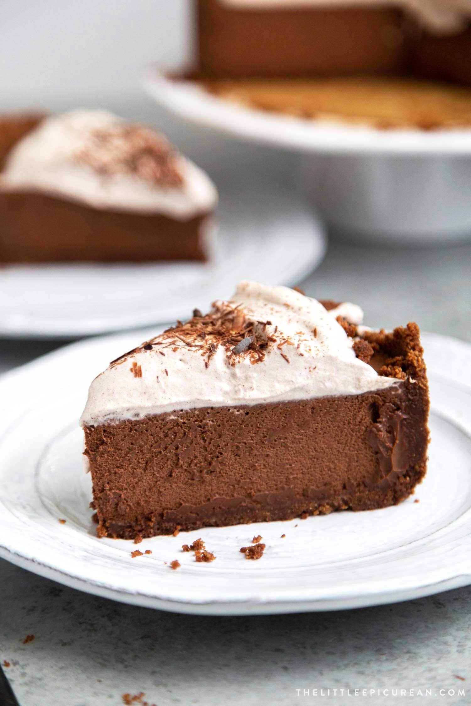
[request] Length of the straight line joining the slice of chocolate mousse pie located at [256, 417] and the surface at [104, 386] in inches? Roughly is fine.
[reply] 2 inches
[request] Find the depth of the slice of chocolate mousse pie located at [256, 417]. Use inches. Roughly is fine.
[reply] 17 inches
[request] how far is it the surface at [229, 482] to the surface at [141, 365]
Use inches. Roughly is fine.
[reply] 2 inches
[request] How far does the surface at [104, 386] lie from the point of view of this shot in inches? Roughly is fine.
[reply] 16 inches
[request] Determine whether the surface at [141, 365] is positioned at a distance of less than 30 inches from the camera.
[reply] yes
